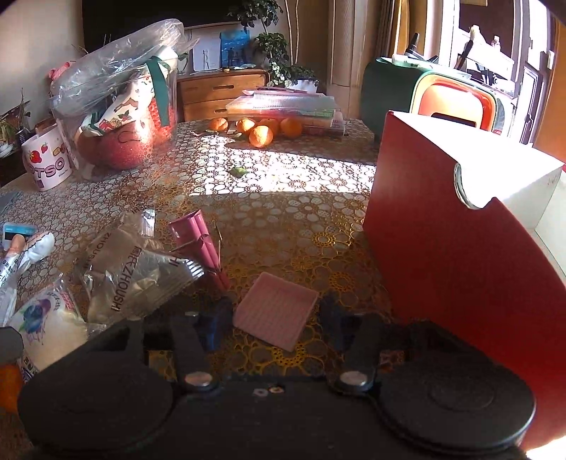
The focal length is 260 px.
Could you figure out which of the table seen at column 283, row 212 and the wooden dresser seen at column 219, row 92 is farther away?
the wooden dresser

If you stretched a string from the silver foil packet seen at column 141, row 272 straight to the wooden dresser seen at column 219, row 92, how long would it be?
about 1507 millimetres

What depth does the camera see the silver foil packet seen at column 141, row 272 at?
about 140 millimetres

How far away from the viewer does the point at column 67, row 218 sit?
about 248 millimetres

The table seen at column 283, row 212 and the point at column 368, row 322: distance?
about 172 millimetres

